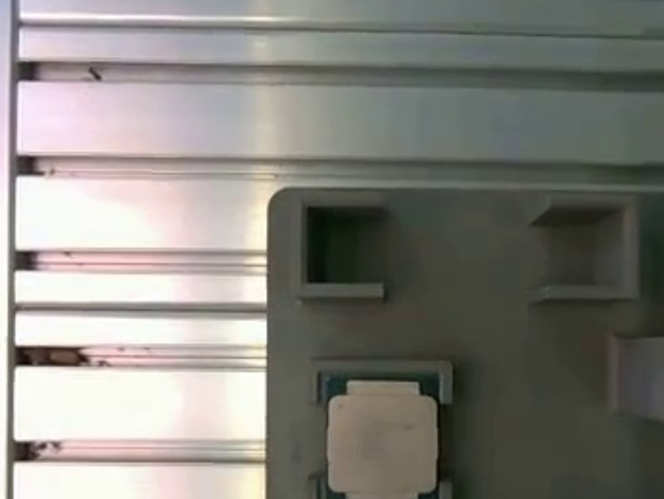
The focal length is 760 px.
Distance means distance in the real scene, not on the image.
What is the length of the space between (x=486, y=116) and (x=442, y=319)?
8.7 cm

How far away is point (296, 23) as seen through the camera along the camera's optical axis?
1.085ft

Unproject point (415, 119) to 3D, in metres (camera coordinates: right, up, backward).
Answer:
(0.035, 0.053, -0.322)

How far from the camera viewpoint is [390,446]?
28.8cm

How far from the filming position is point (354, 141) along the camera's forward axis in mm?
323

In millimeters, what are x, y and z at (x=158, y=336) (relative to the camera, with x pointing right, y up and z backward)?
(-71, -37, -319)

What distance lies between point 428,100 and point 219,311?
12.3 centimetres

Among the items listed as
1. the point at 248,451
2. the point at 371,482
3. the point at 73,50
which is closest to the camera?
the point at 371,482

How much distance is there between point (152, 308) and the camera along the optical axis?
1.057 ft

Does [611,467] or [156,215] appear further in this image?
[156,215]

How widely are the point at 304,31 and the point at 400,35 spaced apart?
0.040m

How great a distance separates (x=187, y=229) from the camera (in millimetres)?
323

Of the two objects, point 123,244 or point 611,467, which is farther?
point 123,244

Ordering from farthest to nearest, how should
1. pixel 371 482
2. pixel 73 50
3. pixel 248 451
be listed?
pixel 73 50 → pixel 248 451 → pixel 371 482

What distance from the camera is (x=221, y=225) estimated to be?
322 mm

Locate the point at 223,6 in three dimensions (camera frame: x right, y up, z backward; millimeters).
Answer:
(-44, 100, -332)

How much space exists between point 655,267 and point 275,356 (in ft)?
0.524

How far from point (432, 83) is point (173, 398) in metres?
0.169

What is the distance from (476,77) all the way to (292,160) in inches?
3.32

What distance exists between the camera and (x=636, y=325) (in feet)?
0.991

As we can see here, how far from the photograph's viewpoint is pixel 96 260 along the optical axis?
12.81 inches

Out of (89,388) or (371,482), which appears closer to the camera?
(371,482)

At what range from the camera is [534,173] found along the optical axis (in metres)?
0.318
